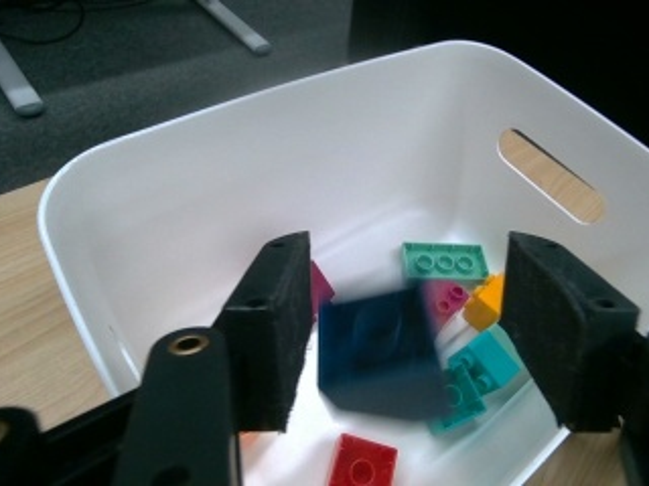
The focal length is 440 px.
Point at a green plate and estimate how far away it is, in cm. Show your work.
Pixel: (447, 262)
Edges: (401, 260), (484, 264)
Size in pixels = sqrt((484 - 401)**2 + (264 - 260)**2) = 83 px
Actual size ~ 6.4 cm
Depth = focal length * actual size / size in pixels = 440 * 6.4 / 83 = 33.9 cm
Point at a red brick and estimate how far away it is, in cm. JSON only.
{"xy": [364, 460], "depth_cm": 22.7}
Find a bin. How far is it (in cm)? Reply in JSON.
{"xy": [270, 152], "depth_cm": 23.2}
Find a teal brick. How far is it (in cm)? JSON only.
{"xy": [483, 367], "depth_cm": 26.3}
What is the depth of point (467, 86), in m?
0.288
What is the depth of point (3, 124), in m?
1.212
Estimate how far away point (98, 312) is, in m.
0.163
